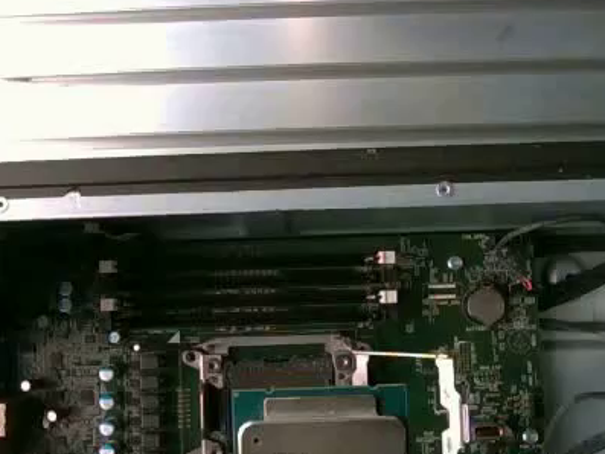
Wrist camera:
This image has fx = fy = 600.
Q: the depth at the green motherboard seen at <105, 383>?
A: 32.3 centimetres
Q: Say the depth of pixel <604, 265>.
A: 33.9 centimetres
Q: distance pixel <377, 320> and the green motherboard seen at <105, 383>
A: 15.2 centimetres
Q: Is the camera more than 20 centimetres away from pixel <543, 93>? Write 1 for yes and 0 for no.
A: 1
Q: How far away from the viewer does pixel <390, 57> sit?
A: 36.3 centimetres
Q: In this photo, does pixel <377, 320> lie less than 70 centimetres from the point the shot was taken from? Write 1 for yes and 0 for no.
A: 1
